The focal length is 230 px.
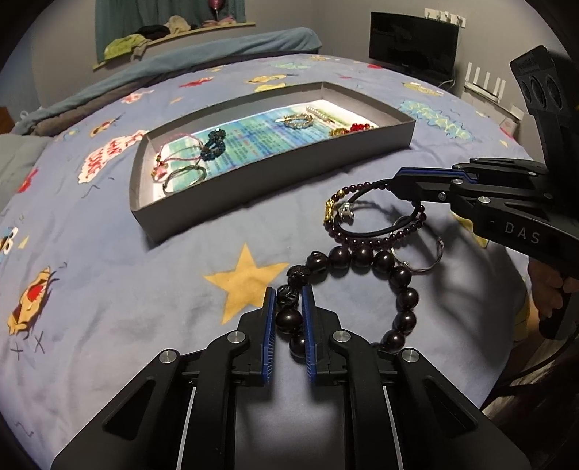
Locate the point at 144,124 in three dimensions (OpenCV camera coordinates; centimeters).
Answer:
(-30.1, -23.0, 35.4)

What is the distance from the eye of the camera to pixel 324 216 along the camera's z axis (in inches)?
6.39

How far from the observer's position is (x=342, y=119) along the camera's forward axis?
0.903 feet

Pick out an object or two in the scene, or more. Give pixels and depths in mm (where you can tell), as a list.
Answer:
- shallow grey cardboard tray (253, 177): 162 mm
- dark blue beaded bracelet (215, 144)
- pink cord bracelet (169, 155)
- plain black elastic cord (367, 230)
- fine wire bangle (430, 262)
- thin greenish bangle (188, 177)

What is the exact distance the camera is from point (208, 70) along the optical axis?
29.87 inches

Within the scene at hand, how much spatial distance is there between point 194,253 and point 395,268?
136 millimetres

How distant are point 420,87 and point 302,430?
32.04 inches

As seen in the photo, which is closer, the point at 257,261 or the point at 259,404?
the point at 259,404

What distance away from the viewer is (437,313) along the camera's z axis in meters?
0.121

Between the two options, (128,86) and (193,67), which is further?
(193,67)

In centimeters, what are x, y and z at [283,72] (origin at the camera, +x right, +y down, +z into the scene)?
(-1.9, -50.9, 56.8)

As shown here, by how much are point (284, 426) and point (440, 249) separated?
0.160m

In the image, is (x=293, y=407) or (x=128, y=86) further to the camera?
(x=128, y=86)

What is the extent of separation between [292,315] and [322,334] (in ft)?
0.112

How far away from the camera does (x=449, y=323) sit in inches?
4.50

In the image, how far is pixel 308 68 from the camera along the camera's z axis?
1.987 feet

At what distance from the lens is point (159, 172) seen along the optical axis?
0.218 m

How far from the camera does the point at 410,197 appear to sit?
13.7cm
